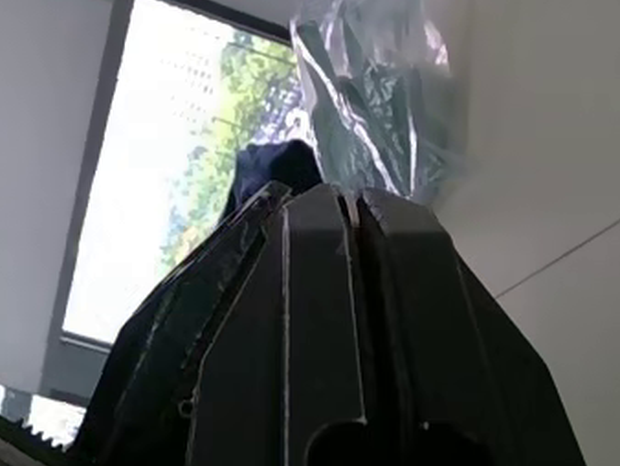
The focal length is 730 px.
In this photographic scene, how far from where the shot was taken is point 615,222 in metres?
0.318

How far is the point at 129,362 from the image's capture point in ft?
0.441

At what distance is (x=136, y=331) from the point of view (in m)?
0.133

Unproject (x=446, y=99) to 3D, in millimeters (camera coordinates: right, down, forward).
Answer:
(98, -96, 517)

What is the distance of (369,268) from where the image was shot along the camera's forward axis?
3.02 inches

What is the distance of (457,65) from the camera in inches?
20.55

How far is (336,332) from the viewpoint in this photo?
6.5cm

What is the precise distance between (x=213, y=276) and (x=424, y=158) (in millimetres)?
390

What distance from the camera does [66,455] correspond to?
14.1cm

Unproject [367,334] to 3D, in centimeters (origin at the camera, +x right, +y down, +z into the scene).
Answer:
(0.5, 0.9, 6.8)

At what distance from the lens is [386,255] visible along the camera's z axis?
74 mm

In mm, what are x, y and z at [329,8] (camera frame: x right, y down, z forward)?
(15, -179, 564)

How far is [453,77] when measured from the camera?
520mm
